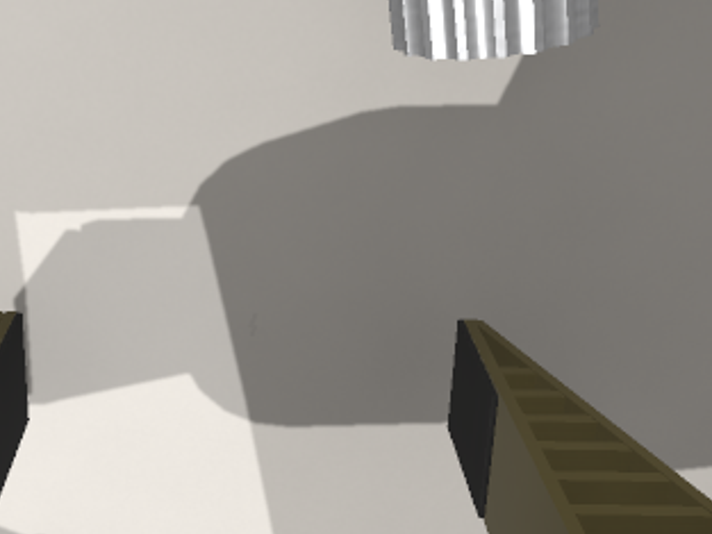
How far does the spot at column 426, row 244 lie from the point of view of this shot? It's roughly 14.3cm from the lens.
The spot at column 392, row 307 is how far from the camera? Roughly 14.6cm.
Roughly how far is the spot at column 328, row 421 from the spot at column 433, row 462 in the actual scene? roughly 1.8cm
Length of the straight line joining the spot at column 39, row 516 and the spot at column 653, row 5? The distance is about 11.6cm.
